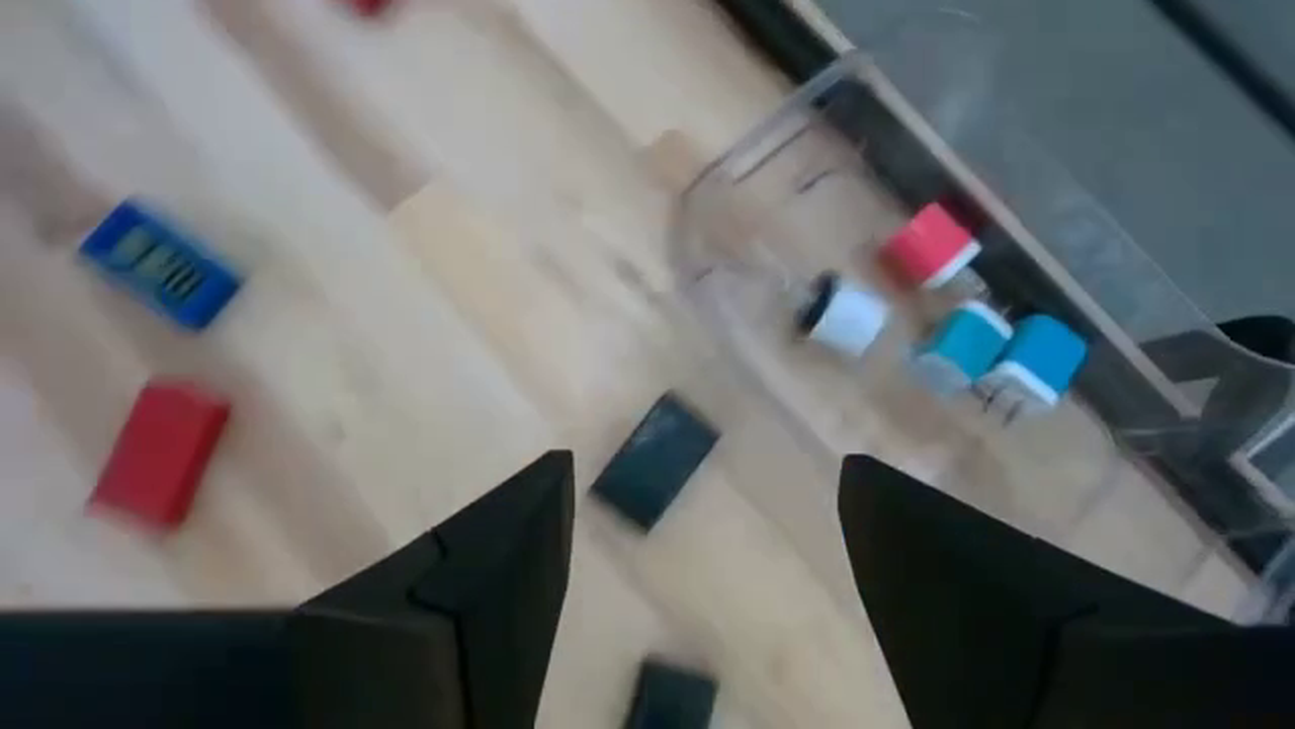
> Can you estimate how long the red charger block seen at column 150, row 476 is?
around 6 cm
